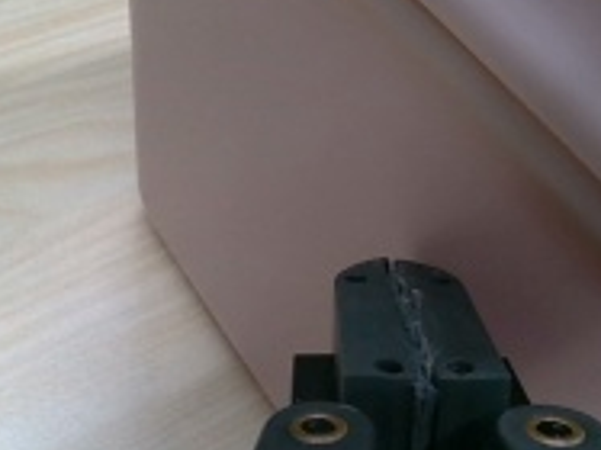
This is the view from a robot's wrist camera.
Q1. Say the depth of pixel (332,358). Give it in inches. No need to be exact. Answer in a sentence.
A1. The camera is separated from pixel (332,358) by 4 in.

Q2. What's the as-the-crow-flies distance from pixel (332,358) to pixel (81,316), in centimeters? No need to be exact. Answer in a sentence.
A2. distance from pixel (332,358) to pixel (81,316) is roughly 12 cm

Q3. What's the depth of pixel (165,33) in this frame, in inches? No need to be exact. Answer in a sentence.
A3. In camera coordinates, pixel (165,33) has a depth of 6 in.

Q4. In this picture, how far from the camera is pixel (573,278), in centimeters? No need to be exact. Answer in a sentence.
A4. The distance between the lens and pixel (573,278) is 8 cm.

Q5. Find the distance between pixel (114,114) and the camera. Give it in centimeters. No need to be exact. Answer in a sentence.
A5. Pixel (114,114) has a depth from the camera of 24 cm.

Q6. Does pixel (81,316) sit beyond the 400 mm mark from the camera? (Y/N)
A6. N

